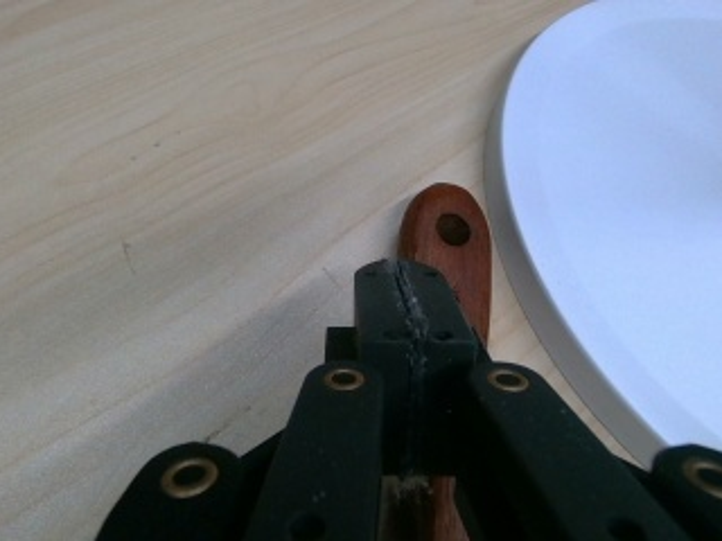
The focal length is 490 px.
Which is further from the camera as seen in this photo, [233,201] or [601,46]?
[601,46]

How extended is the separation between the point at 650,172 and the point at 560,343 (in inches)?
2.58

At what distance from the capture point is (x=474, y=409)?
0.227ft

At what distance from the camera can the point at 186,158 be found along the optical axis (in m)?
0.136

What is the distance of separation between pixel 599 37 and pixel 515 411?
0.160m

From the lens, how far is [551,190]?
136 mm

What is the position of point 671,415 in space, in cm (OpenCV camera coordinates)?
(7.0, 3.3, 11.1)

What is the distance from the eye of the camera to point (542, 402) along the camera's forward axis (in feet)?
0.218

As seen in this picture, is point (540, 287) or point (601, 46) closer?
point (540, 287)

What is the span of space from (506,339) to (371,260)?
0.132 feet

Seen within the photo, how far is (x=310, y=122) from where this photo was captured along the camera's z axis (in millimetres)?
149

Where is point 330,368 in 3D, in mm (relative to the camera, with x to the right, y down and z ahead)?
(-5, 15, 74)

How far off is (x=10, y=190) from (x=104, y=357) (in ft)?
0.178

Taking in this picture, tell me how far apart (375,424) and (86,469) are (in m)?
0.072

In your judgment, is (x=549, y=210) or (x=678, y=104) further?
(x=678, y=104)

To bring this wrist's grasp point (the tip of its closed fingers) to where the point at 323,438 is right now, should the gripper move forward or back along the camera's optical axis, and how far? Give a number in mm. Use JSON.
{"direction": "back", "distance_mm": 53}

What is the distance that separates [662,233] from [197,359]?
127mm

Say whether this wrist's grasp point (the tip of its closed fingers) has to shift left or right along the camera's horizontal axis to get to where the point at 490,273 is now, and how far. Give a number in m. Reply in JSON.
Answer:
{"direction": "right", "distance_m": 0.024}

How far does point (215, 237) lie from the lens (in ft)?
0.414

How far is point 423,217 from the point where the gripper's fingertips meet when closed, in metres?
0.020

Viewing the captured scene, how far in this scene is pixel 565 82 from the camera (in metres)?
0.158

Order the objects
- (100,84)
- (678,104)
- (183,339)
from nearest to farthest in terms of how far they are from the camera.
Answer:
(183,339)
(100,84)
(678,104)

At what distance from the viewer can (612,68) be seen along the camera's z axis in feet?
0.546

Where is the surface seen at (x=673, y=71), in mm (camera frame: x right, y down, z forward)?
(110, -70, 172)

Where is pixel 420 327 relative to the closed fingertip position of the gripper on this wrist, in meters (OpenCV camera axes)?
(0.001, 0.003, -0.034)

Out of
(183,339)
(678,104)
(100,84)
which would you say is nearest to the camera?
(183,339)

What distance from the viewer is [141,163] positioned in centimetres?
13.3
